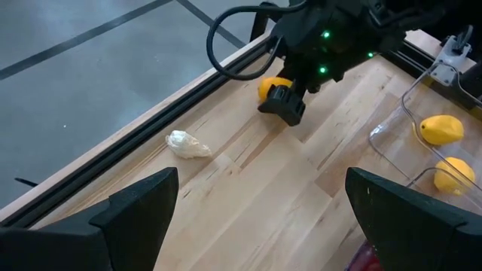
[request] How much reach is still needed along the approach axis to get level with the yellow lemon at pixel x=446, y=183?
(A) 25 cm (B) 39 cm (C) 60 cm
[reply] A
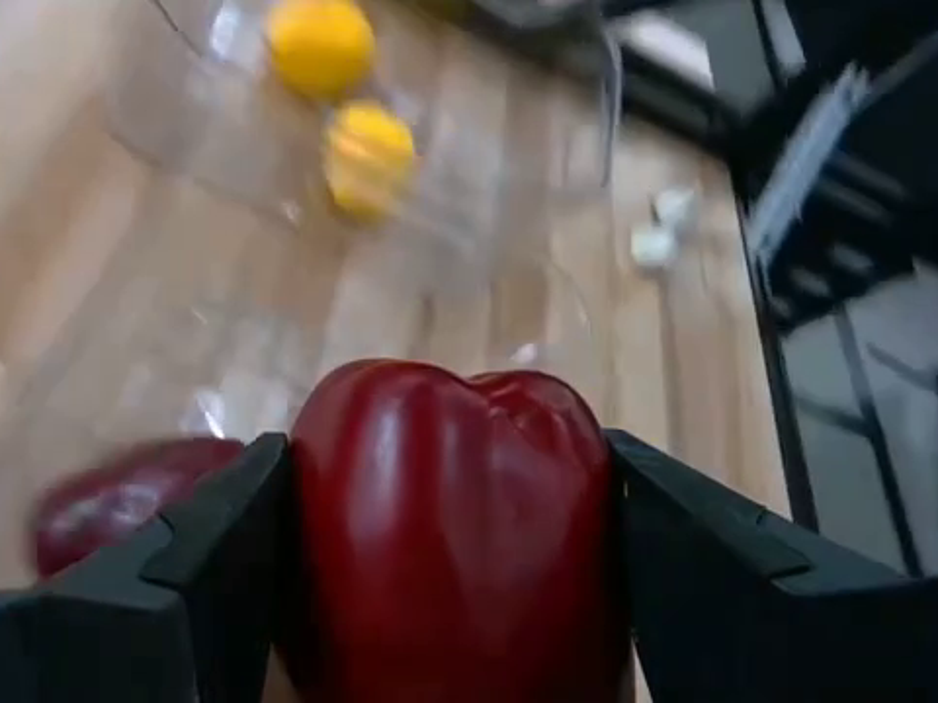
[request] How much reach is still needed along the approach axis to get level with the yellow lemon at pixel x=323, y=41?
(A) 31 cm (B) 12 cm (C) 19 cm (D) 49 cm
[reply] A
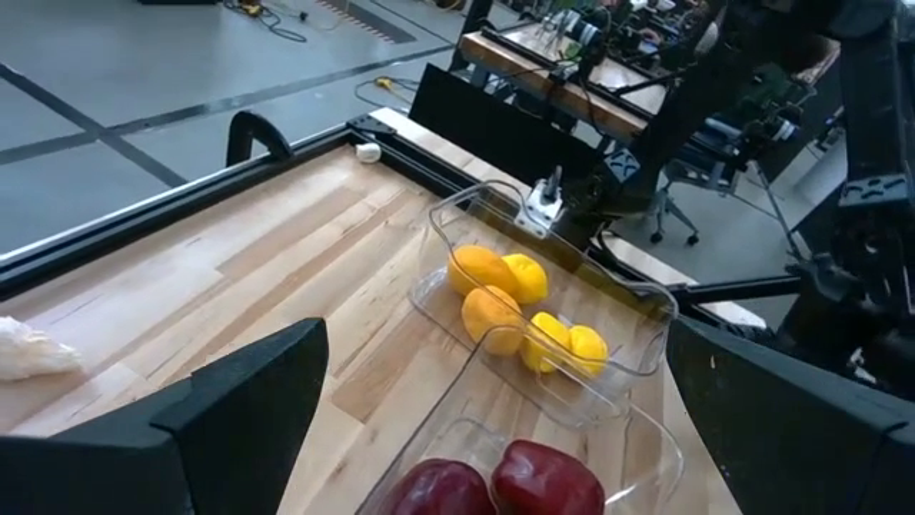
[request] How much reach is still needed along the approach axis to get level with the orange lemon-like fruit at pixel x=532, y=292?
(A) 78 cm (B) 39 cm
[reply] B
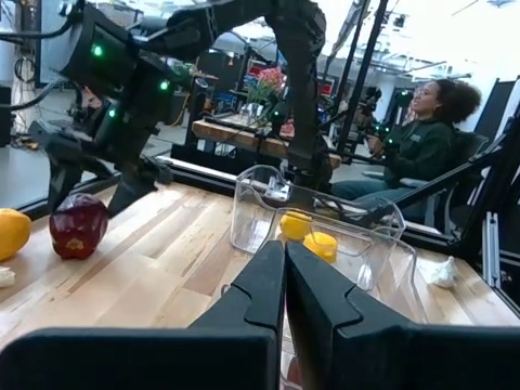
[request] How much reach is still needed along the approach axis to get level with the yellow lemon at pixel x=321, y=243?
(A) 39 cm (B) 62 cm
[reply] A
